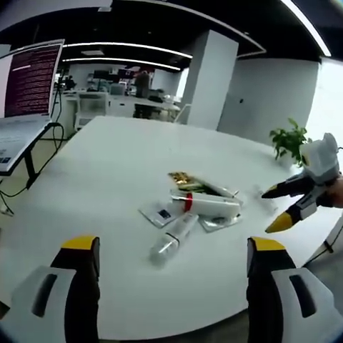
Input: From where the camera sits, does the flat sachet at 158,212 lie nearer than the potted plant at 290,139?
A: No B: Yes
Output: B
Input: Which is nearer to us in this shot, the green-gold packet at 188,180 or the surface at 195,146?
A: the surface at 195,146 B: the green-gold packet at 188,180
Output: B
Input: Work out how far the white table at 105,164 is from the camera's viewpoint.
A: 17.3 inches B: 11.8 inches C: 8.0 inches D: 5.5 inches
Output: A
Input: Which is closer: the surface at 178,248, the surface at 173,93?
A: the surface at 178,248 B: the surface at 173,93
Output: A
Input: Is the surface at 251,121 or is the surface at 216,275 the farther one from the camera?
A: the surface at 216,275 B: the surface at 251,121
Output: B
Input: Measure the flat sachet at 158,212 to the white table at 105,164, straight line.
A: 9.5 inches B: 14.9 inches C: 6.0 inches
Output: A
